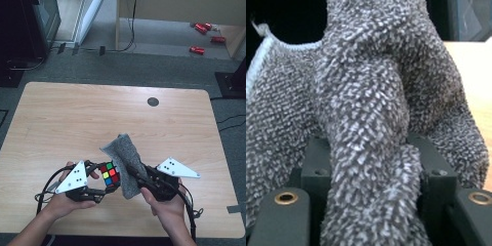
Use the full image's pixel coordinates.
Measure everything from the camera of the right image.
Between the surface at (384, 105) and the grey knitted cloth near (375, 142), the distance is 12 mm.
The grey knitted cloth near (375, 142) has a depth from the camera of 75 mm.
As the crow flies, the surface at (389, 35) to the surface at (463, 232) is 59 mm.
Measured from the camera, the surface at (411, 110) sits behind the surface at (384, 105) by 22 mm.
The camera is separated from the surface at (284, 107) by 111 mm.
